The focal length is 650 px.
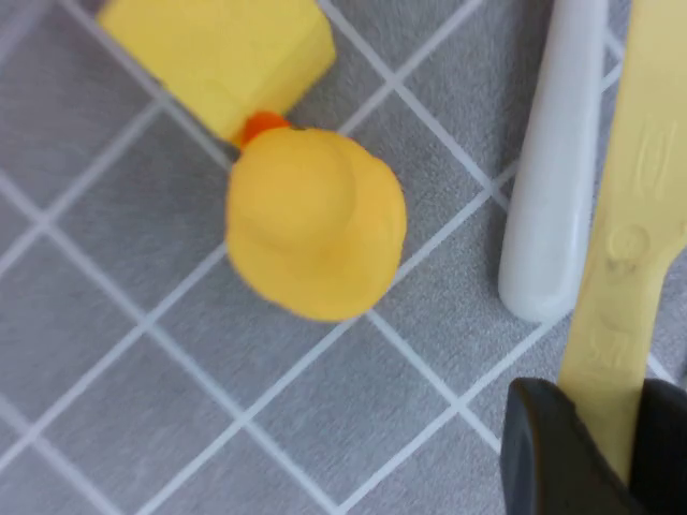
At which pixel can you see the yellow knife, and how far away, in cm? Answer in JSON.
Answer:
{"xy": [633, 237], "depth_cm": 10.4}

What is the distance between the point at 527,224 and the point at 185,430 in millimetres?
115

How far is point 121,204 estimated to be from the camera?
0.186m

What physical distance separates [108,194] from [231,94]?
0.189 feet

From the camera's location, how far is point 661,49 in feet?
0.330

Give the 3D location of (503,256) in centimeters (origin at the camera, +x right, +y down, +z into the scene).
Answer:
(4.5, -0.3, 17.7)

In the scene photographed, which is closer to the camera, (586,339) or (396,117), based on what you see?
(586,339)

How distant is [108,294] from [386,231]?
87 millimetres

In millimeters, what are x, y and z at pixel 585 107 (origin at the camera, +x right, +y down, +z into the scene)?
(64, -41, 170)

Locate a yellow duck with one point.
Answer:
[317,225]

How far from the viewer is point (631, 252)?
0.104m

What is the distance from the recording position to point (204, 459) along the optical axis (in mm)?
194

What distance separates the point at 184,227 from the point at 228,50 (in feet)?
0.188

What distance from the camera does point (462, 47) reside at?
0.577ft

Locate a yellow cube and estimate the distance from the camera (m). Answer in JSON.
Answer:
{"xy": [220, 55], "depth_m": 0.148}

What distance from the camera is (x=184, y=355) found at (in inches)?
7.50

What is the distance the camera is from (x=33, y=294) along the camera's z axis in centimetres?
19.0

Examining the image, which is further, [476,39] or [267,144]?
[476,39]

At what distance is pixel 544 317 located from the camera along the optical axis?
0.176 m

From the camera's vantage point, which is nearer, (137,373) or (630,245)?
(630,245)
